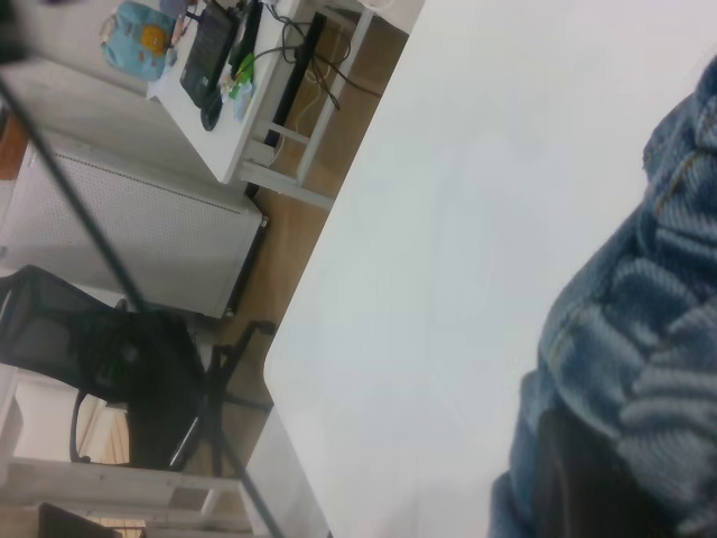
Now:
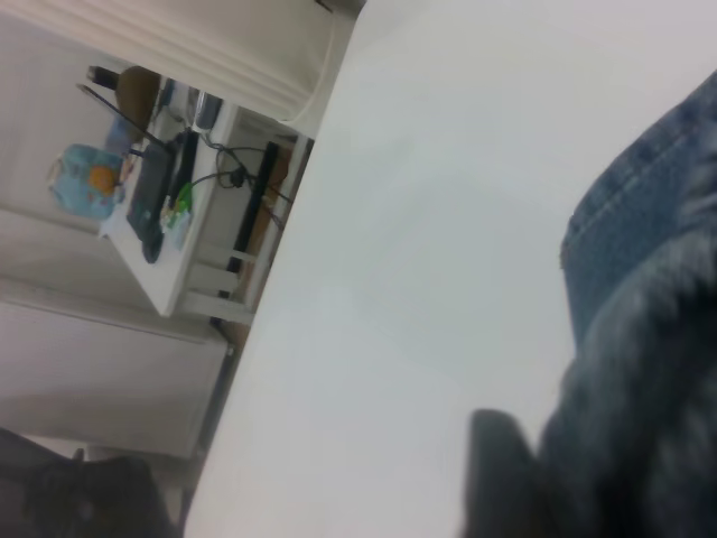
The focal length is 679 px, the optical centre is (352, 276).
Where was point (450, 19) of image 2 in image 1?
out of view
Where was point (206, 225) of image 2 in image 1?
[267, 99]
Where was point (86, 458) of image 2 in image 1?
[129, 309]
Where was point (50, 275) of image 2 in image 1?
[96, 131]
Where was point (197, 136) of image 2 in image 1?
[262, 6]
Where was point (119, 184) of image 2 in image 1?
[171, 46]
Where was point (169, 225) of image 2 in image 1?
[231, 95]
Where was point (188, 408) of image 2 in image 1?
[222, 273]
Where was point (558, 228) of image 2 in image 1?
[645, 140]
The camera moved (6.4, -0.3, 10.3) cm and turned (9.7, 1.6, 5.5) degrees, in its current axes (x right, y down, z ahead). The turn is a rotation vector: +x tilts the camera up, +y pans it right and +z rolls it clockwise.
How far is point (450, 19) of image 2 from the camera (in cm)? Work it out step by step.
Same point in image 1: out of view, so can't triangulate
Depth ≈ 53.4 cm
